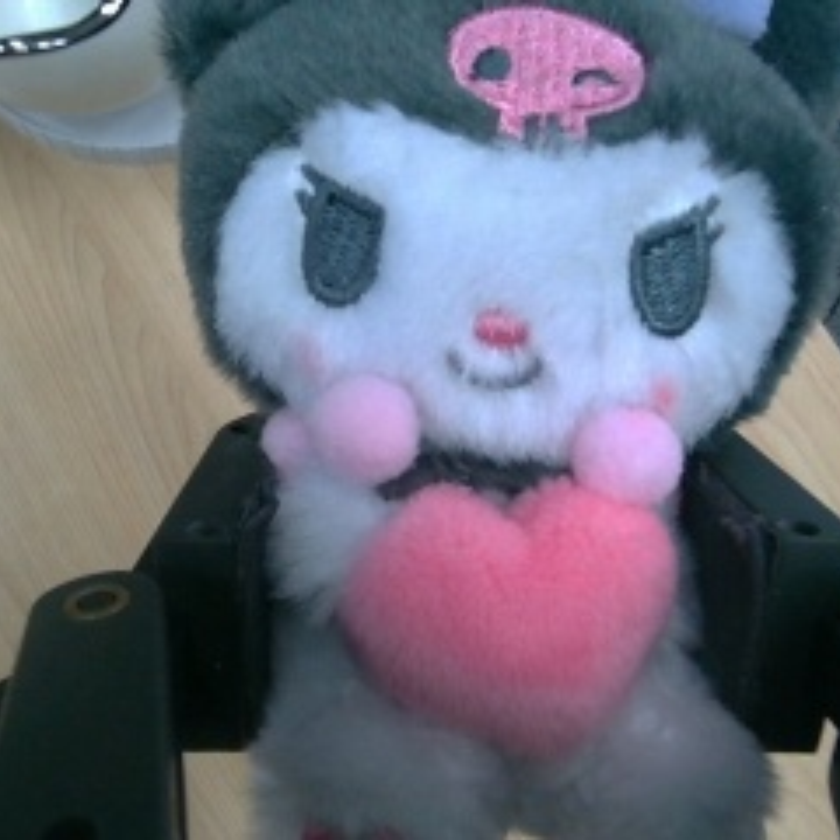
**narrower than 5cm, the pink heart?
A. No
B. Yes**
B.

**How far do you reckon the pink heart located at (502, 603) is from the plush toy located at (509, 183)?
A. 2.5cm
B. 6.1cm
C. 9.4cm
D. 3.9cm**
D.

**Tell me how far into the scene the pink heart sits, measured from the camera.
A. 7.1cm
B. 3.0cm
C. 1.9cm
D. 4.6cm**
A.

